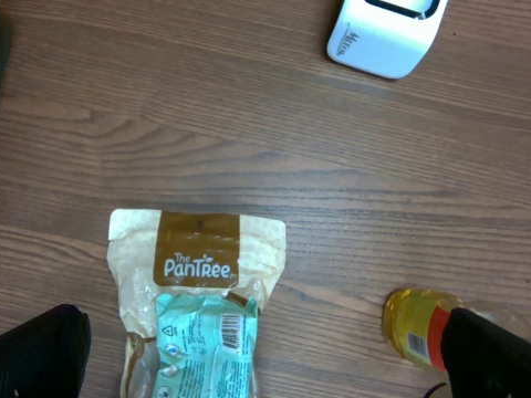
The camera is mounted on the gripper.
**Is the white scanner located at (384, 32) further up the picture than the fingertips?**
Yes

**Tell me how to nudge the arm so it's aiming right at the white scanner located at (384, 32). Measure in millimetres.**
Right by 114 millimeters; up by 66 millimeters

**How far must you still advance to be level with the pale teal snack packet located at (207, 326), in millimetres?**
130 millimeters

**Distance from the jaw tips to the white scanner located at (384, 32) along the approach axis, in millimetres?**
286 millimeters

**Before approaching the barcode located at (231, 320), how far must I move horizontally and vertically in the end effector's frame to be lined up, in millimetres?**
Left by 20 millimeters; down by 128 millimeters

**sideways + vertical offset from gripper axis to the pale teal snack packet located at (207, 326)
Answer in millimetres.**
Left by 38 millimeters; down by 133 millimeters

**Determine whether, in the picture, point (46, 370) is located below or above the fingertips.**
Below

